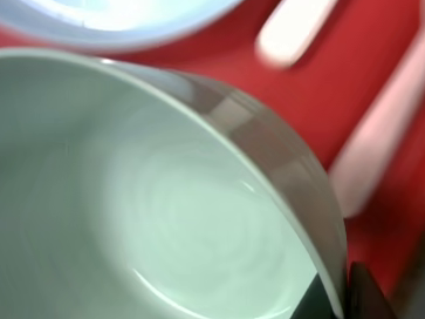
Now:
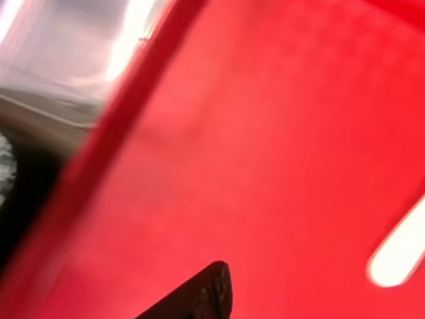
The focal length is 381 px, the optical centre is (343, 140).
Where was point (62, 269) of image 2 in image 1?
out of view
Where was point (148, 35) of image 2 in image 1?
out of view
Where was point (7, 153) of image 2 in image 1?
out of view
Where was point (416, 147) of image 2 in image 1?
out of view
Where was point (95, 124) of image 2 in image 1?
out of view
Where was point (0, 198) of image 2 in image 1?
out of view
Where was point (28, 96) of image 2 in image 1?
out of view
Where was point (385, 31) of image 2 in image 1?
out of view
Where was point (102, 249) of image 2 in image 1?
out of view
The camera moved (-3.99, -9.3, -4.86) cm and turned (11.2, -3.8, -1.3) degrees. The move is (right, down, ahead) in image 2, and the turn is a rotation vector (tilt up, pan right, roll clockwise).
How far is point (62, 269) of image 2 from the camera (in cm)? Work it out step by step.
Match in image 1: out of view, so can't triangulate
Estimated depth ≈ 23.7 cm
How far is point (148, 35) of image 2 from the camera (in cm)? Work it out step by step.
Match in image 1: out of view, so can't triangulate
Estimated depth ≈ 24.1 cm
